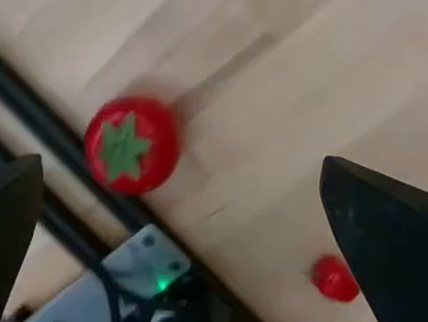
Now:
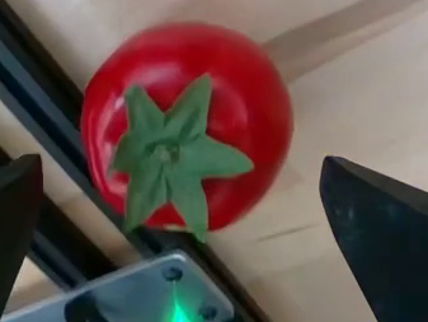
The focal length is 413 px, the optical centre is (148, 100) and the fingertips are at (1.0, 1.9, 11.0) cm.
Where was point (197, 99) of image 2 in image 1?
[130, 122]
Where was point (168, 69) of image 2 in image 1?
[119, 114]
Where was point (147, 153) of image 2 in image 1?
[113, 149]
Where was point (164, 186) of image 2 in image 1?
[121, 162]
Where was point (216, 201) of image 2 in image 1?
[145, 167]
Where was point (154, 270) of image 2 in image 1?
[138, 239]
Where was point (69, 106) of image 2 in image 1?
[78, 145]
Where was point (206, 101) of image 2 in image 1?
[133, 122]
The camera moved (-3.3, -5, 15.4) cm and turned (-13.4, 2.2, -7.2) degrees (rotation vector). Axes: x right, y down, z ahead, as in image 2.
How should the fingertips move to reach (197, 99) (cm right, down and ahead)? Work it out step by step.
Match in image 1: (130, 122)
Lens distortion: small
Without the rotation = (130, 122) rotated by (13.4, -2.2, 7.2) degrees = (117, 21)
Disparity in x = 117 − 197 = -80 px
Pixels from centre = 117 − 148 = -31 px
Depth = (focal length × move right − pixels from centre × move ahead) ÷ disparity = (413 × (-3.3) − (-31) × 15.4) ÷ (-80) = (-1362.9 − (-477.4)) ÷ (-80) = -885.5 ÷ (-80) = 11.1 cm
Right of the camera = (x − centre x) × depth ÷ focal length = (197 − 148) × 11.1 ÷ 413 = 1.3 cm
Down from the camera = (y − centre y) × depth ÷ focal length = (99 − 100) × 11.1 ÷ 413 = 0.0 cm
From the fingertips = (right, down, depth) − fingertips = (1.3, 0.0, 11.1) − (1.0, 1.9, 11.0) = (0.3, -1.9, 0.1) cm
If I closed now, would that point be between the fingertips? maybe
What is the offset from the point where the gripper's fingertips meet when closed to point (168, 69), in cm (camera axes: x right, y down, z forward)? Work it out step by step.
Match in image 1: (119, 114)
Lens distortion: small
Without the rotation = (119, 114) rotated by (13.4, -2.2, 7.2) degrees = (107, 12)
Disparity in x = 107 − 168 = -61 px
Pixels from centre = 107 − 148 = -41 px
Depth = (focal length × move right − pixels from centre × move ahead) ÷ disparity = (413 × (-3.3) − (-41) × 15.4) ÷ (-61) = (-1362.9 − (-631.4)) ÷ (-61) = -731.5 ÷ (-61) = 12.0 cm
Right of the camera = (x − centre x) × depth ÷ focal length = (168 − 148) × 12.0 ÷ 413 = 0.6 cm
Down from the camera = (y − centre y) × depth ÷ focal length = (69 − 100) × 12.0 ÷ 413 = -0.9 cm
From the fingertips = (right, down, depth) − fingertips = (0.6, -0.9, 12.0) − (1.0, 1.9, 11.0) = (-0.4, -2.8, 1.0) cm
If I closed now, would that point be between the fingertips? no
